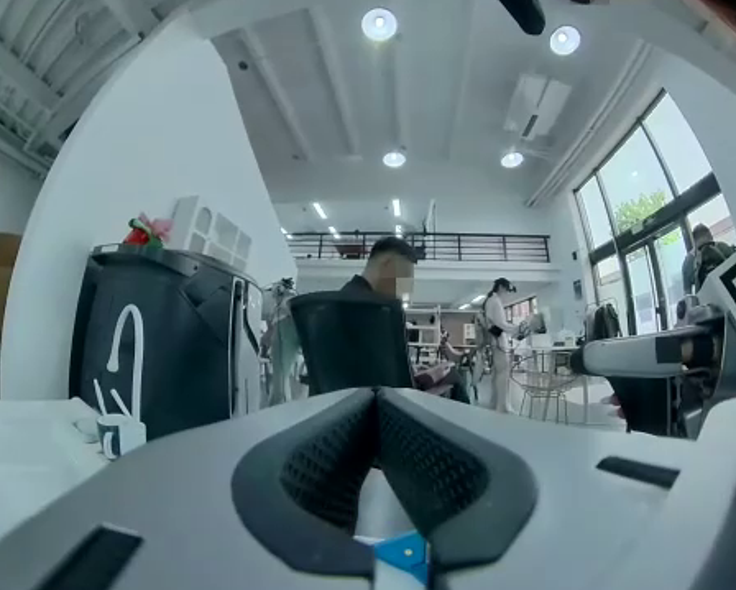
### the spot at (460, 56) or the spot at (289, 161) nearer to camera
the spot at (460, 56)

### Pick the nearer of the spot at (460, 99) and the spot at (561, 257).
The spot at (460, 99) sits closer.

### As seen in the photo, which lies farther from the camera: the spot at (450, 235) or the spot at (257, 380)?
That would be the spot at (450, 235).

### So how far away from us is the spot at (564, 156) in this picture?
I'd say 4.45 meters.

